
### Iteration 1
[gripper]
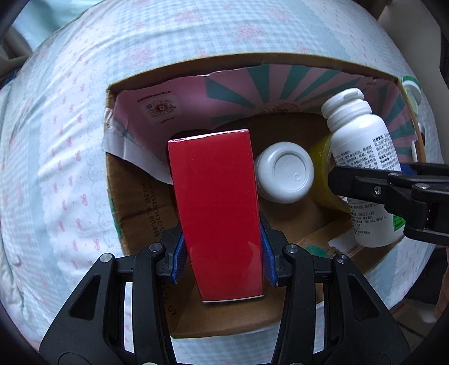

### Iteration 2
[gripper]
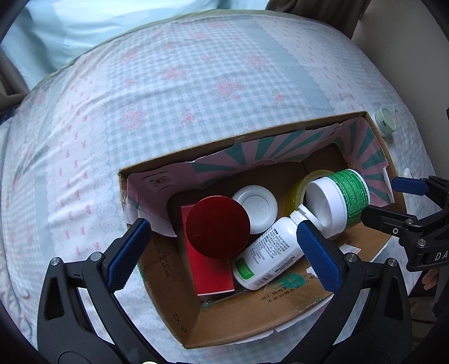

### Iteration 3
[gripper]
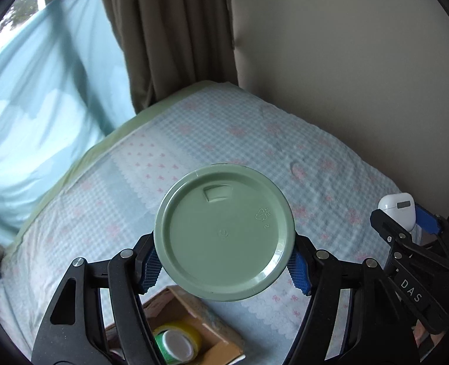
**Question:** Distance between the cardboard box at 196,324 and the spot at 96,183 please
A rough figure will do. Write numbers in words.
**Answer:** Forty-seven centimetres

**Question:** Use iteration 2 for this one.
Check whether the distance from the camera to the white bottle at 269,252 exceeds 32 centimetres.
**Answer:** No

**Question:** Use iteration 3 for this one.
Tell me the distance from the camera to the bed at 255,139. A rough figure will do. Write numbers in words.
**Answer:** Fifty centimetres

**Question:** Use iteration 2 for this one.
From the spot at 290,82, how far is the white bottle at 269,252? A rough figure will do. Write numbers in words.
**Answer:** Thirty-one centimetres

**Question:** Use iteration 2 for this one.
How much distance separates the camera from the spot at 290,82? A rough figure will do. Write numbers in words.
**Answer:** Thirty centimetres

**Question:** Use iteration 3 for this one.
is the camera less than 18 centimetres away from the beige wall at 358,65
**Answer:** No

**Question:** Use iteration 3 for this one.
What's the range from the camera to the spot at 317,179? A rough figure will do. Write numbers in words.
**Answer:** Forty-three centimetres

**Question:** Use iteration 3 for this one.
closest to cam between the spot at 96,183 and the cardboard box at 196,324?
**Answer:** The cardboard box at 196,324

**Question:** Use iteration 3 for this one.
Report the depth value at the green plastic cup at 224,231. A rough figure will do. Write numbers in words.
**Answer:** Eight centimetres

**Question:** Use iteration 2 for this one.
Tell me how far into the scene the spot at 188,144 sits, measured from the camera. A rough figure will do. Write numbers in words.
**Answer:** Twenty-four centimetres

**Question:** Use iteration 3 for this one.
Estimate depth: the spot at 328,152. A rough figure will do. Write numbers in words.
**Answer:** Forty-six centimetres

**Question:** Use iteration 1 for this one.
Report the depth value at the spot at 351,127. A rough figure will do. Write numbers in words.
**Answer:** Nine centimetres

